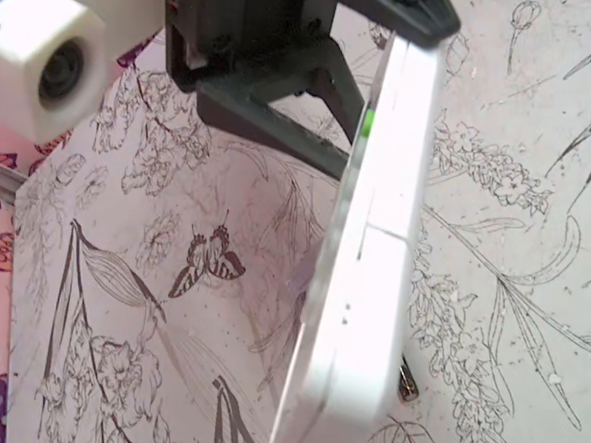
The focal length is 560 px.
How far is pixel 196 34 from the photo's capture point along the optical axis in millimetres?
201

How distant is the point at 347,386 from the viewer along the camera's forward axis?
0.314 feet

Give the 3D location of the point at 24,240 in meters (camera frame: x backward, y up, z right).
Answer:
(-0.743, -0.021, -0.350)

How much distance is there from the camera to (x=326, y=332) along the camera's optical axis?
0.100m

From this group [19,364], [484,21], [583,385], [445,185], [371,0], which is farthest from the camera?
[19,364]

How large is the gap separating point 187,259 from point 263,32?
327mm

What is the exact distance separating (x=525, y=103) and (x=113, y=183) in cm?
46.4

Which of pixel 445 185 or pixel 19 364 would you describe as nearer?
pixel 445 185

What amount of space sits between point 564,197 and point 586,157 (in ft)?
0.082

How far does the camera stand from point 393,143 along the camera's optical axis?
128 mm

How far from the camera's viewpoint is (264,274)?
1.474ft

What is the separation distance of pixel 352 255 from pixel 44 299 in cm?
62.4

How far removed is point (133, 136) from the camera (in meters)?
0.662

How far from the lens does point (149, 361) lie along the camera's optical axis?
1.641 feet

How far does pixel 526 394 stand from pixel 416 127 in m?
0.215

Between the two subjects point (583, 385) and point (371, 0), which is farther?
point (583, 385)

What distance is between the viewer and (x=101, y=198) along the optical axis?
0.659 m

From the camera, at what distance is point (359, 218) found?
0.114 metres

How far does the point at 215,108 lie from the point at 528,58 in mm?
246

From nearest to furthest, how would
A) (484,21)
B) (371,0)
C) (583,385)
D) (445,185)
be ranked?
(371,0) → (583,385) → (445,185) → (484,21)

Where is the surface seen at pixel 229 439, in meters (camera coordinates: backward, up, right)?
(-0.412, -0.142, -0.046)

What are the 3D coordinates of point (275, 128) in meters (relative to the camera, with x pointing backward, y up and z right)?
(-0.201, 0.032, -0.007)
